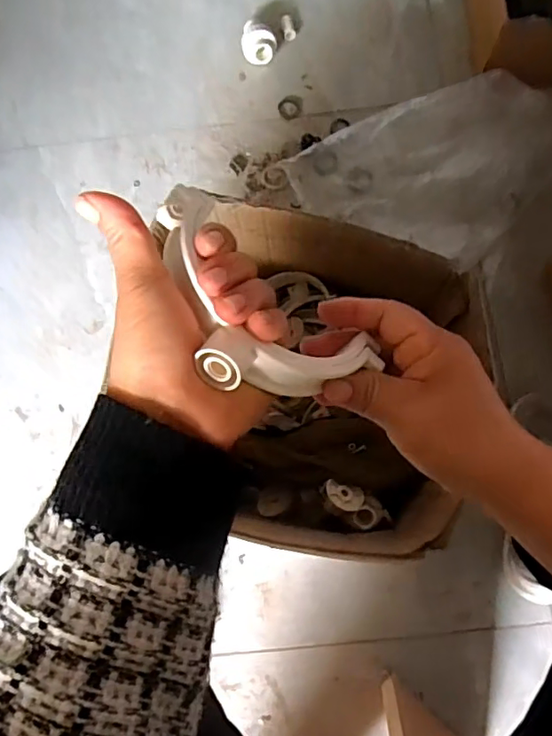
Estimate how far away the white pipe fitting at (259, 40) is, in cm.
91.2
